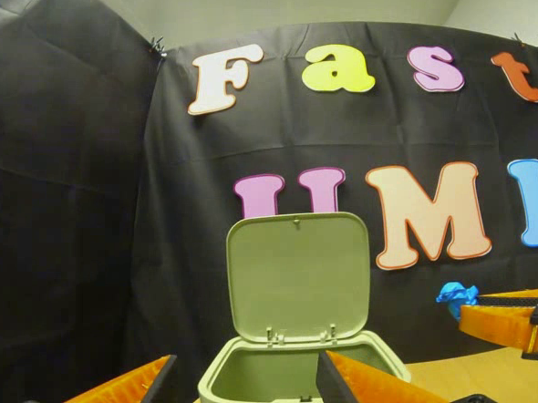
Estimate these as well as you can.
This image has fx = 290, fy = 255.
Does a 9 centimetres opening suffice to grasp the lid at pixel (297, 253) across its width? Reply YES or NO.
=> NO.
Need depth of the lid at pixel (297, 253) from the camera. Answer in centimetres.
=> Around 37.3 centimetres.
